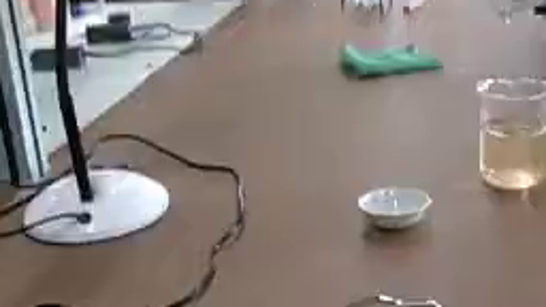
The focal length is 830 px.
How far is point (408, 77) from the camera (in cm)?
124.7
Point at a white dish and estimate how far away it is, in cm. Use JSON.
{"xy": [391, 207], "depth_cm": 76.0}
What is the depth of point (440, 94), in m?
1.165
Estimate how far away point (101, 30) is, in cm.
163.0
